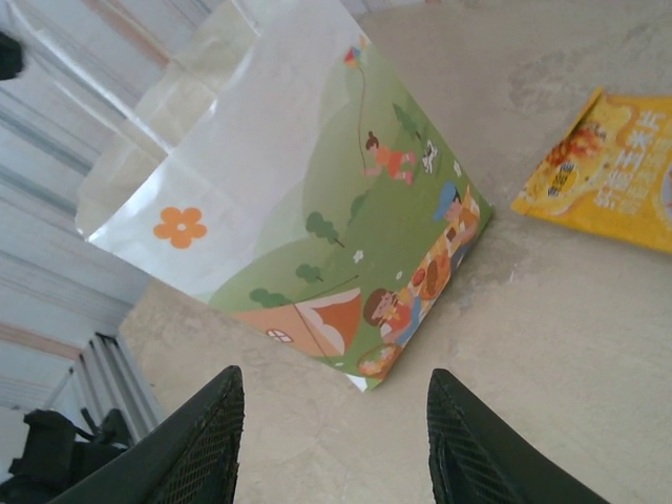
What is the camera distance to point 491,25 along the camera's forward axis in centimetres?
51.4

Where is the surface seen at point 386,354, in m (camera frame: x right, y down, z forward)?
(0.042, 0.083, 0.329)

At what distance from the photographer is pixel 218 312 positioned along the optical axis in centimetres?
56.2

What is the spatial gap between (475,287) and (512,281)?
31 mm

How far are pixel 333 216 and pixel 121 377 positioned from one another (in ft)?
1.872

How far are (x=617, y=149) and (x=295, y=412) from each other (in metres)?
0.366

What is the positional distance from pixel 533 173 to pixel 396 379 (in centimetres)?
21.4

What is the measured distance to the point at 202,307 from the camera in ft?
1.962

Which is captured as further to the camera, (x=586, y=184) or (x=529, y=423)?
(x=586, y=184)

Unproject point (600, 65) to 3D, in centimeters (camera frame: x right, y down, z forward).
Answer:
(25.5, -17.6, 39.2)

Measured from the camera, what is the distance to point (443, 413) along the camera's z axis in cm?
8.2

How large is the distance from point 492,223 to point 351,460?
0.802ft

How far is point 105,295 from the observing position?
75.8 centimetres

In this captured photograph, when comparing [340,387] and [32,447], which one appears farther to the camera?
[32,447]

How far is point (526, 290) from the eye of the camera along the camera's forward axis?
332 millimetres

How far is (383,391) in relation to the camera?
36.4 centimetres

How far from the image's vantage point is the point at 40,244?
0.672 metres

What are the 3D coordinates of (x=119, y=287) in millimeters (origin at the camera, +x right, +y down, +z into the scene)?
(-401, 71, 769)

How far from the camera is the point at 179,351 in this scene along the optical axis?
58.0 cm

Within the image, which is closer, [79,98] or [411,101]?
[411,101]

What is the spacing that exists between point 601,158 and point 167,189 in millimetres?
323

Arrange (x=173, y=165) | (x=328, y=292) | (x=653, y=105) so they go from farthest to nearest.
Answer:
(x=653, y=105), (x=328, y=292), (x=173, y=165)

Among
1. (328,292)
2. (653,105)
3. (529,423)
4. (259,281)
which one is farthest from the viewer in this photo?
(653,105)
